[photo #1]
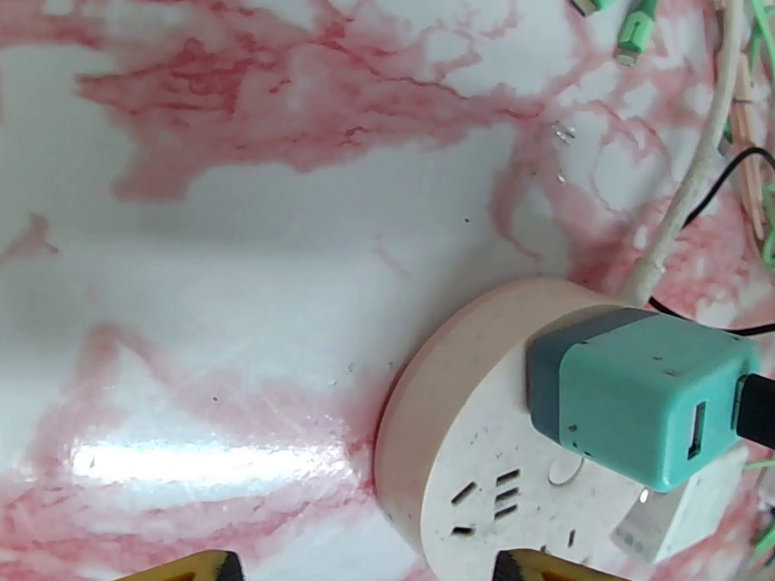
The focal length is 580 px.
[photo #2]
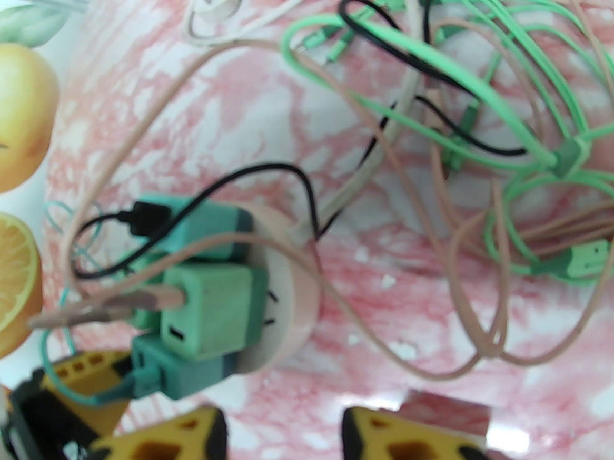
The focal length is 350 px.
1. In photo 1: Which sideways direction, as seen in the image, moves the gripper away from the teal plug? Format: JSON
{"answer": "left"}
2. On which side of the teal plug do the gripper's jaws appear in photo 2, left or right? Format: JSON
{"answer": "right"}
